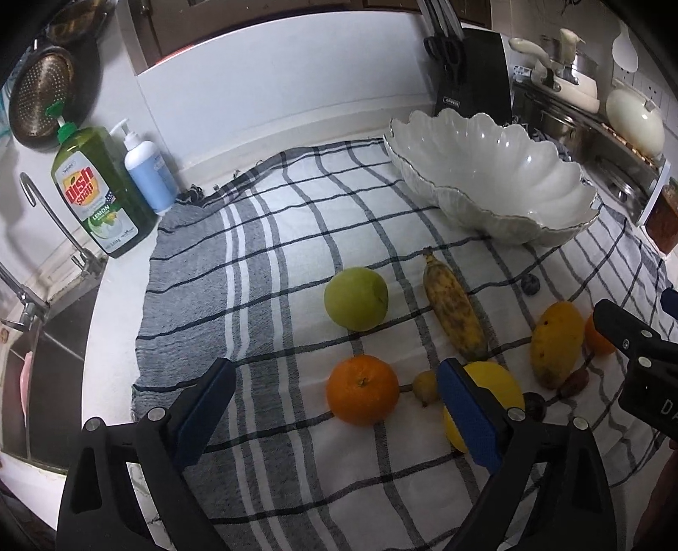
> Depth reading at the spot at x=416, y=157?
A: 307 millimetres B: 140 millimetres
A: 307 millimetres
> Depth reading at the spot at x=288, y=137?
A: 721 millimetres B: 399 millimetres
B: 399 millimetres
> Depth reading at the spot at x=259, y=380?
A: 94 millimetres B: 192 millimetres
B: 192 millimetres
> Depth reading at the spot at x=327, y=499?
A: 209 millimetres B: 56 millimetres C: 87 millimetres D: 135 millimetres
D: 135 millimetres
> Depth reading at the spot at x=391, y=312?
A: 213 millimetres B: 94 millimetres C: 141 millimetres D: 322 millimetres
A: 213 millimetres
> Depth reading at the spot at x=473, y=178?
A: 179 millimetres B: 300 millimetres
B: 300 millimetres
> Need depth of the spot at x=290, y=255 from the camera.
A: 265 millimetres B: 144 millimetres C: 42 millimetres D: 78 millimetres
A: 265 millimetres
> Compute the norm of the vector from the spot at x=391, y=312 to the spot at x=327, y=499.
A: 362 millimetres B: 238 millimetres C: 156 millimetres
C: 156 millimetres
